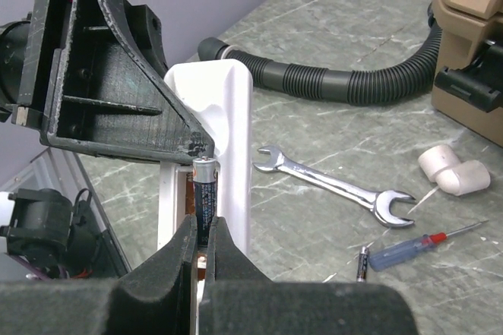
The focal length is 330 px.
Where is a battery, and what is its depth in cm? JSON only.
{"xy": [204, 165], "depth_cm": 13.8}
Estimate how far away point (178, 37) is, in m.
0.685
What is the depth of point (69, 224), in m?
0.433
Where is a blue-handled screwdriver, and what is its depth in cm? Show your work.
Pixel: (403, 251)
Edge pixels: (369, 265), (482, 221)
Size in pixels = √((482 − 369)² + (265 − 221)²) = 121 px
Real size ≈ 13.2 cm
Depth = focal length × real size ÷ size in pixels = 330 × 13.2 ÷ 121 = 36.0 cm
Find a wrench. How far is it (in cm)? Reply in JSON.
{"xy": [377, 201], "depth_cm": 40.2}
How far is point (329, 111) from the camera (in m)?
0.502
